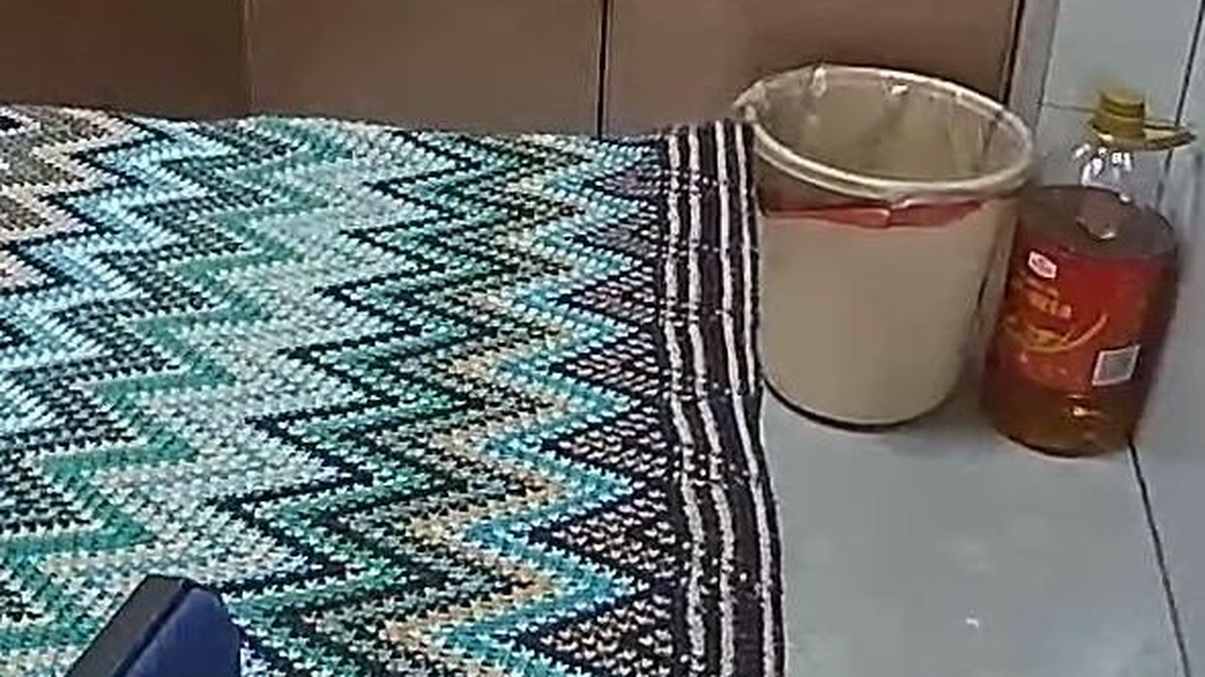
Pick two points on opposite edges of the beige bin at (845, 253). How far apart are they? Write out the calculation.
Physical size: about 35.3 cm
Edges: (878, 70), (915, 419)
Size in pixels = sqrt((915 - 878)^2 + (419 - 70)^2) = 351 px
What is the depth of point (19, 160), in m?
0.542
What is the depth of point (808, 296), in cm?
114.8
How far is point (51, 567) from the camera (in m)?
0.330
